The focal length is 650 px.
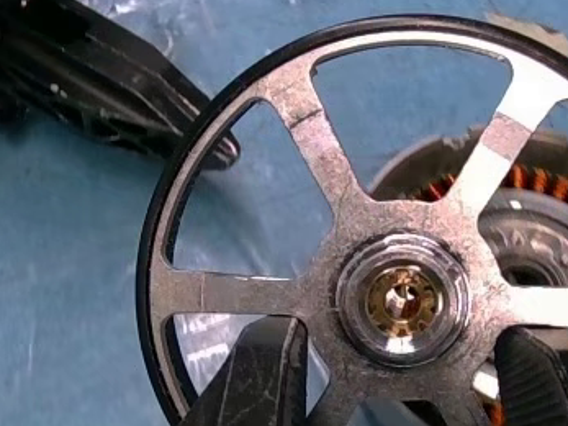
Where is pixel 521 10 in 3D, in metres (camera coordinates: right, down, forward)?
(0.092, -0.078, 0.252)

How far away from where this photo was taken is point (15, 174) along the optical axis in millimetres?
218

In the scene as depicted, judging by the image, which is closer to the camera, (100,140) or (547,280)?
(547,280)

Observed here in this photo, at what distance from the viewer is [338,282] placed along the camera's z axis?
9.6 centimetres

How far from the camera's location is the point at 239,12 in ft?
0.835

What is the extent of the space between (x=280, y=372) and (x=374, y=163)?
0.487ft

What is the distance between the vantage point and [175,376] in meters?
0.102

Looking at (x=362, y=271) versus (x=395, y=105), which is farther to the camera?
(x=395, y=105)

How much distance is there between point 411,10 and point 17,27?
0.142 meters

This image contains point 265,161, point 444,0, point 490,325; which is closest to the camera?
point 490,325

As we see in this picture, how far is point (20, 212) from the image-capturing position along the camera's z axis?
0.690ft

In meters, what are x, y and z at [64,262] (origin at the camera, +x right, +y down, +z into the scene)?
(-0.066, 0.016, 0.201)

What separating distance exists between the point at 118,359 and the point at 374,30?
0.411ft

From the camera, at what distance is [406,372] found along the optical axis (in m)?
0.092

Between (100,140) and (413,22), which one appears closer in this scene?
(413,22)

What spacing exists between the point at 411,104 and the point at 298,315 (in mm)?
150

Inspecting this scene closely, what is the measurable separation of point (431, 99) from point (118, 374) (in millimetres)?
139

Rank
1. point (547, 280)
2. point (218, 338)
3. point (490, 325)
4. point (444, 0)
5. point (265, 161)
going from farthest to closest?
point (444, 0) → point (265, 161) → point (218, 338) → point (547, 280) → point (490, 325)

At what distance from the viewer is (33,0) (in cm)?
19.4

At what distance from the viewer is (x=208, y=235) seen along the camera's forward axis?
0.204 m

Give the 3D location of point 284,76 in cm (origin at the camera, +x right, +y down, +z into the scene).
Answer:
(0.0, -2.0, 9.9)

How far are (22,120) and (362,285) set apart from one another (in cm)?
17.2

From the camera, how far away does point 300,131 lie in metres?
0.099
